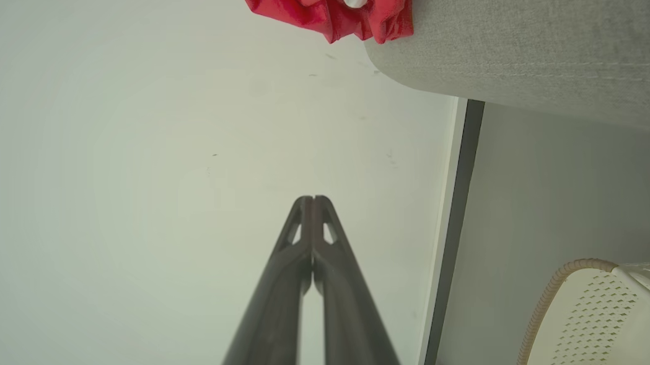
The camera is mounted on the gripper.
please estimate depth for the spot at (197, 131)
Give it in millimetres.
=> 610 mm
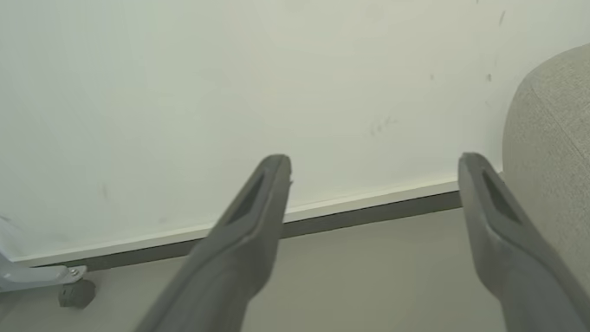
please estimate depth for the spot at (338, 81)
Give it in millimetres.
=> 683 mm
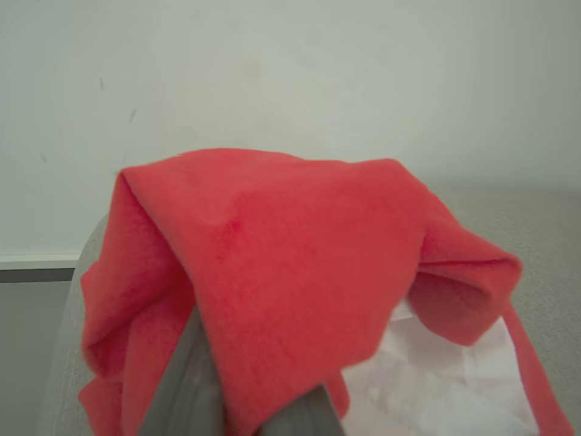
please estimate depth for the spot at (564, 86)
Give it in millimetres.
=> 456 mm
